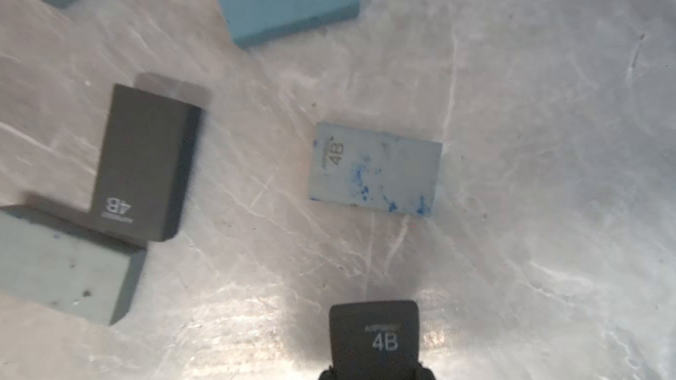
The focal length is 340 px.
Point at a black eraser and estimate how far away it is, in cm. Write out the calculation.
Pixel: (154, 123)
Edge pixels: (130, 237), (158, 95)
Size in pixels = sqrt((158 - 130)^2 + (237 - 95)^2) = 145 px
True size: about 4.4 cm
Distance from the camera = focal length * true size / size in pixels = 340 * 4.4 / 145 = 10.3 cm
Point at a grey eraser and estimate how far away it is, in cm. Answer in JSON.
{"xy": [47, 260], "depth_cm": 11.0}
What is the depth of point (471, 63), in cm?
12.5
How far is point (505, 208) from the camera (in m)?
0.130
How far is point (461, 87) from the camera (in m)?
0.125
